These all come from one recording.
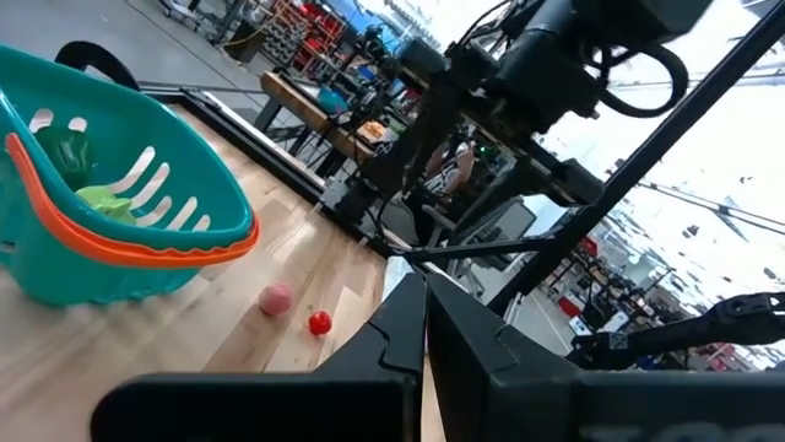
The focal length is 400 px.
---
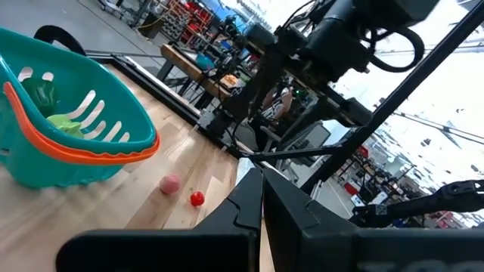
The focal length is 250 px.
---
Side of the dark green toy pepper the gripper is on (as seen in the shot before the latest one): right
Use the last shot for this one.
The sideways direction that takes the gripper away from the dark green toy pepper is right.
